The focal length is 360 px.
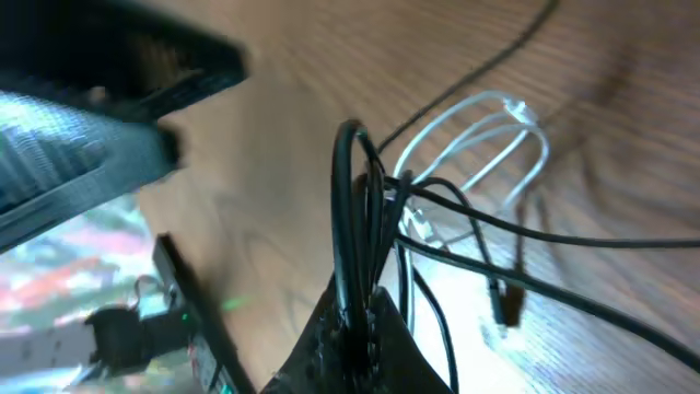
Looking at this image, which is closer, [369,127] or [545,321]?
[545,321]

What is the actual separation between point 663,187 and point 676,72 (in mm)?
60

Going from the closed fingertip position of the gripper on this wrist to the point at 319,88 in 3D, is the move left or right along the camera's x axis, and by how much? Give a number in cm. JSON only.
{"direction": "left", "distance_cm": 2.8}

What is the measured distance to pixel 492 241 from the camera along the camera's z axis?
250 mm

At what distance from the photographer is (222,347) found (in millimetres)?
516

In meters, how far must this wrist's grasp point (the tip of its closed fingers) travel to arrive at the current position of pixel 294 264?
0.321

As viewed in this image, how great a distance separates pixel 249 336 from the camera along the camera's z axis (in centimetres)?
48.0

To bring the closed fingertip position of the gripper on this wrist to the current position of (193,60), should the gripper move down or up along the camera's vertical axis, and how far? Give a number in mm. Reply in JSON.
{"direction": "up", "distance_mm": 89}

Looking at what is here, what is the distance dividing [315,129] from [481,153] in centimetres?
18.3

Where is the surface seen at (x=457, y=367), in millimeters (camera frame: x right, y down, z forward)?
(85, 131, 270)

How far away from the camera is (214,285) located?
546 millimetres

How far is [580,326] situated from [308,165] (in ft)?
0.903

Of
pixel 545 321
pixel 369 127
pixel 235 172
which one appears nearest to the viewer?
pixel 545 321

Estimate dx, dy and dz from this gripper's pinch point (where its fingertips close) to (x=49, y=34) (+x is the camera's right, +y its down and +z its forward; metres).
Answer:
(-0.113, -0.096, 0.039)

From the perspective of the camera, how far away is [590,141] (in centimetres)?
20.9

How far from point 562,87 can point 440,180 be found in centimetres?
10.1

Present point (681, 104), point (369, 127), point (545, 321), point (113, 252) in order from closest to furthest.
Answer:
point (681, 104)
point (545, 321)
point (369, 127)
point (113, 252)

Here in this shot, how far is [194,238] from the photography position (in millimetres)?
598

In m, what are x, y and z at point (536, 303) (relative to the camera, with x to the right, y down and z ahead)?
(0.125, 0.071, 0.231)

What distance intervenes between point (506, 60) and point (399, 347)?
236 millimetres

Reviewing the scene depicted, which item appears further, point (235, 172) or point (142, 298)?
point (142, 298)

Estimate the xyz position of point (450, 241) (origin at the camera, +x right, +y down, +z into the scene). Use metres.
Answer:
(0.080, 0.035, 0.273)

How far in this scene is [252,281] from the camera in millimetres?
472

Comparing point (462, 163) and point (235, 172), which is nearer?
point (462, 163)

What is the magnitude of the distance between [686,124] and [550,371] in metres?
0.162

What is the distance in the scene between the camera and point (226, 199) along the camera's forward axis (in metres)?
0.516

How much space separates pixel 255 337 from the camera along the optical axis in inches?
18.54
